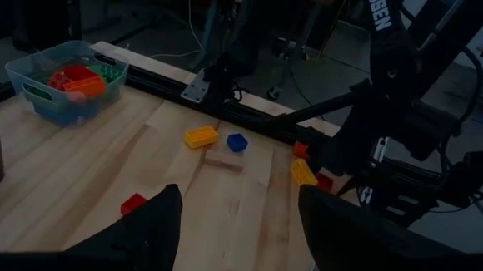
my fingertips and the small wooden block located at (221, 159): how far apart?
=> 16.3 inches
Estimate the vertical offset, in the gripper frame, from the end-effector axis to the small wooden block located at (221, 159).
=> 5.3 inches down
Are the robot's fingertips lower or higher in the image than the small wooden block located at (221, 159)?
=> lower
